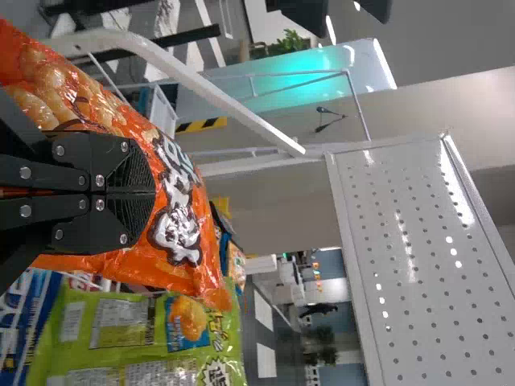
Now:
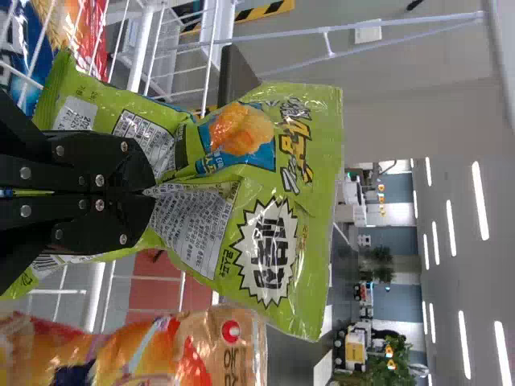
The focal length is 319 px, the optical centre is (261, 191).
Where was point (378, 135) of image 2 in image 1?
[304, 229]
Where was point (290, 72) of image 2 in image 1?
[225, 178]
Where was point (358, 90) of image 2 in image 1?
[283, 194]
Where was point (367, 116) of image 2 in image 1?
[293, 214]
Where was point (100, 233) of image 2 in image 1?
on the gripper
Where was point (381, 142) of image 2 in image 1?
[307, 234]
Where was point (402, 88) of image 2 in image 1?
[318, 192]
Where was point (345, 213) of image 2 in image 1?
[284, 294]
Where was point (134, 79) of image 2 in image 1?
hidden
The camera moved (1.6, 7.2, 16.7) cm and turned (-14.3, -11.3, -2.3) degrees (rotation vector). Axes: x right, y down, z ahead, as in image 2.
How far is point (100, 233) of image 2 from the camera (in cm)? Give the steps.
Same point in image 1: it moves with the camera, so can't triangulate
Depth: about 13.2 cm
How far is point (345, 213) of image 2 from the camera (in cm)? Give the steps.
Same point in image 1: (284, 294)
Lens distortion: small
Without the rotation = (284, 294) rotated by (14.3, 11.3, 2.3) degrees = (344, 215)
Disparity in y = 215 - 213 = 2 px, too small to triangulate
Depth: about 699.8 cm
